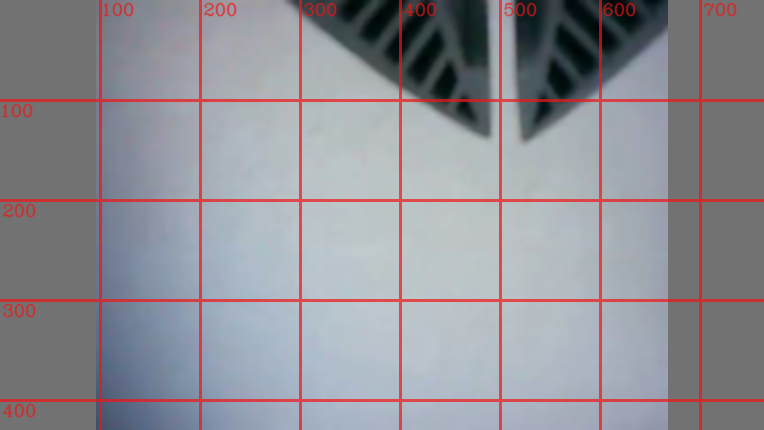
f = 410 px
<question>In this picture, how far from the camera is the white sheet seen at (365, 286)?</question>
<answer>29.6cm, roughly.</answer>
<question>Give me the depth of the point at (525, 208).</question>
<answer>30.0cm, roughly.</answer>
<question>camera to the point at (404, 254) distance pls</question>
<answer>Somewhere near 29.8cm.</answer>
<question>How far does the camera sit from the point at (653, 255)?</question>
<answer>About 29.6cm from the camera.</answer>
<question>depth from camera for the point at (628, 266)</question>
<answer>The depth is 29.5cm.</answer>
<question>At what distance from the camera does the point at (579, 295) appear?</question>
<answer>29.4cm from the camera.</answer>
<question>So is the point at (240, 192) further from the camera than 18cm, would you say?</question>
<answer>yep</answer>
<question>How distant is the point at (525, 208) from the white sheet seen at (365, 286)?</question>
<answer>About 13.0cm, straight-line.</answer>
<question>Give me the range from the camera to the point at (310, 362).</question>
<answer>29.1cm, roughly.</answer>
